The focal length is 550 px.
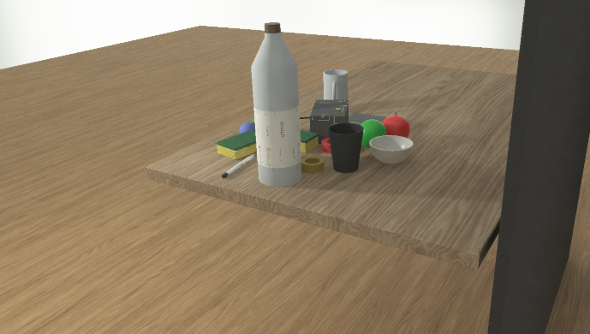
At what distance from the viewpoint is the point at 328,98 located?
1.502m

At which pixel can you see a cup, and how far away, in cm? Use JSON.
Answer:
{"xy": [345, 146], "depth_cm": 110.8}

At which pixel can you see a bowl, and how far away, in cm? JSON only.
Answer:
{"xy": [390, 145], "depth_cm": 122.1}

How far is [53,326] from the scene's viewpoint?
1.749 meters

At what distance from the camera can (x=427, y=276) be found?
1906 millimetres

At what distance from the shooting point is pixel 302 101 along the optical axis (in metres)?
1.630

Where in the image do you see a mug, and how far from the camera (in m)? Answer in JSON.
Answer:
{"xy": [336, 85], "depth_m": 1.478}

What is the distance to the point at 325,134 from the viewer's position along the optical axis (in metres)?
1.290

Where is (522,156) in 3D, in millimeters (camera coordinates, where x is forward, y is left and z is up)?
(742, -310, 15)

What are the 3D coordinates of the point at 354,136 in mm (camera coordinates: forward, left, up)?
(1102, -120, 61)

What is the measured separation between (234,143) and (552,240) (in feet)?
2.625

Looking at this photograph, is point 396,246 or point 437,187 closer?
point 396,246

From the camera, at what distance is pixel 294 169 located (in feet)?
3.583

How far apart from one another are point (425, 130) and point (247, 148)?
0.447 m

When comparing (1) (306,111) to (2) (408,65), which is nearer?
(1) (306,111)

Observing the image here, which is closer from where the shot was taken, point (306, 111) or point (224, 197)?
point (224, 197)

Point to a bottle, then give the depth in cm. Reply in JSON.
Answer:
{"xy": [277, 110], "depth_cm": 103.2}

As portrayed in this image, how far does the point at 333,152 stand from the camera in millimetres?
1133

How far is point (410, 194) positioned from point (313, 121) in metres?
0.339

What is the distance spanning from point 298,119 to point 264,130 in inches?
2.79

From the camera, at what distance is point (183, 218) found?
2363 millimetres
